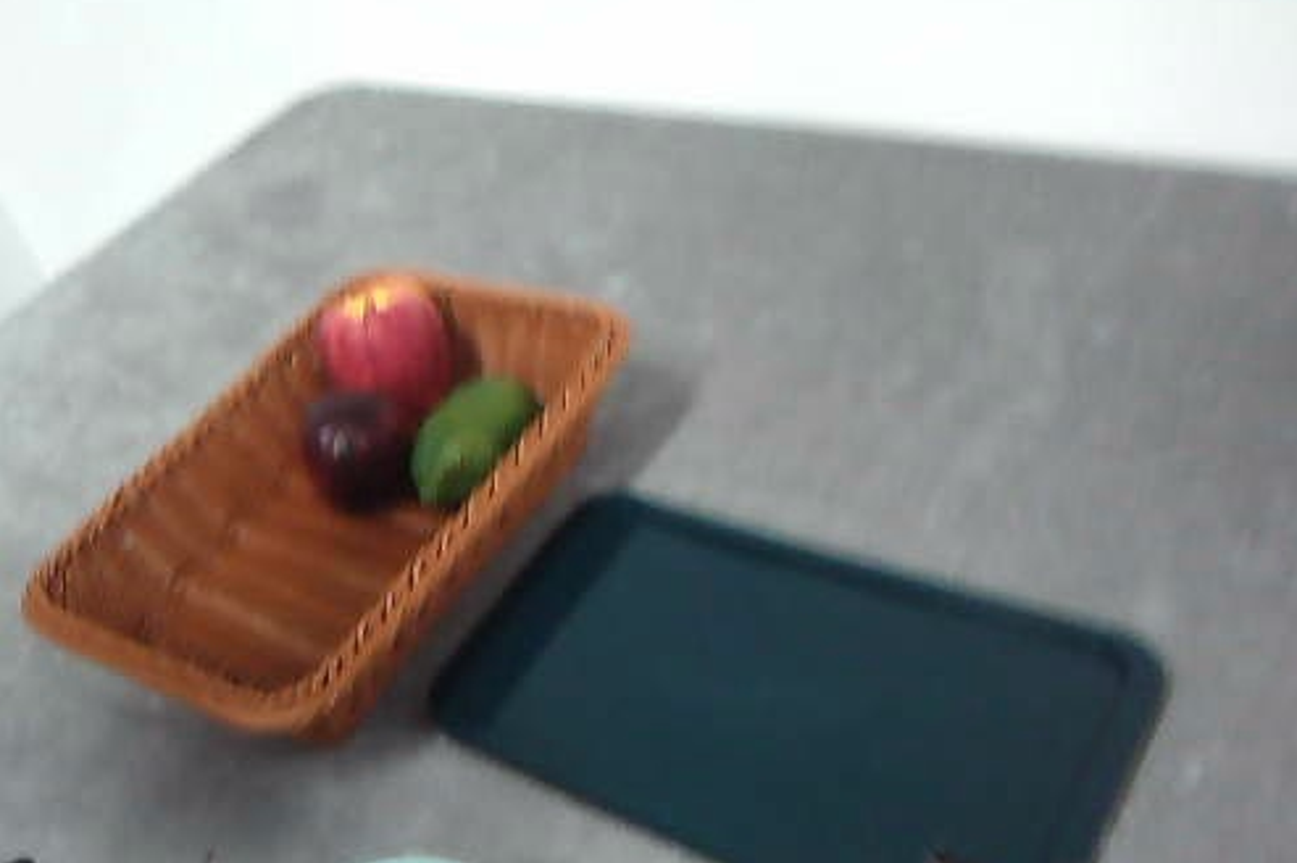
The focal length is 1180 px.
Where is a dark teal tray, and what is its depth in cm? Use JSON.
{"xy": [819, 719], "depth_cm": 48.2}
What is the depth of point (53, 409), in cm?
77.4
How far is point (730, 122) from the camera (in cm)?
82.6
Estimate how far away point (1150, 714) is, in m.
0.449
